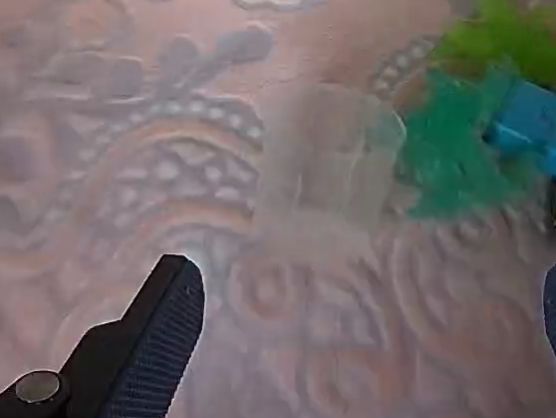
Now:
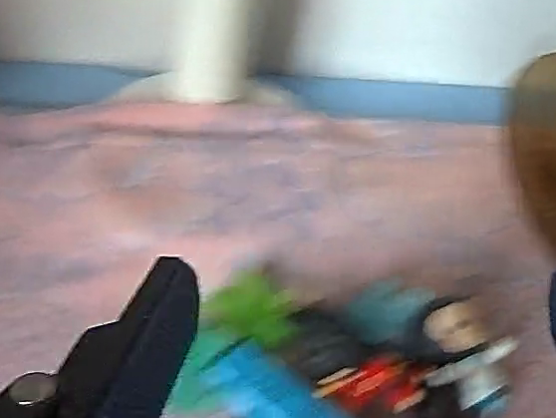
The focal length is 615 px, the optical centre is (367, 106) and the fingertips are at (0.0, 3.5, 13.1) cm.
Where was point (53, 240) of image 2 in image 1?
[180, 26]
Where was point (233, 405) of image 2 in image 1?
[550, 165]
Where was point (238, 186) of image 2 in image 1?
out of view
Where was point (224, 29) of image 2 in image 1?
out of view
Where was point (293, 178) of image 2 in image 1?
out of view
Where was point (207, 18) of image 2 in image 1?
out of view
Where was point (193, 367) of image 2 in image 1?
[475, 133]
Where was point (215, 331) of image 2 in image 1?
[484, 73]
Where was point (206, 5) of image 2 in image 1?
out of view
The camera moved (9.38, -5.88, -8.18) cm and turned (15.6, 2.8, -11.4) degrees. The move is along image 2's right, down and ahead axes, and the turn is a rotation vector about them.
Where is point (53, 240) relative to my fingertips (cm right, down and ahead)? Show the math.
Same point in image 1: (180, 26)
Lens distortion: too large to triangulate
Estimated depth ≈ 29.7 cm
Right of the camera ≈ -17.1 cm
Down from the camera ≈ 7.3 cm
From the fingertips = (right, down, depth) - fingertips = (-17.1, 7.3, 29.7) - (0.0, 3.5, 13.1) = (-17.1, 3.8, 16.6) cm
Between the fingers? no
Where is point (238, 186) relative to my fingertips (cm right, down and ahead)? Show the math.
Same point in image 1: out of view, so can't triangulate
Estimated depth ≈ 34.9 cm
Right of the camera ≈ -7.5 cm
Down from the camera ≈ 4.6 cm
From the fingertips = (right, down, depth) - fingertips = (-7.5, 4.6, 34.9) - (0.0, 3.5, 13.1) = (-7.5, 1.1, 21.8) cm
Between the fingers? no
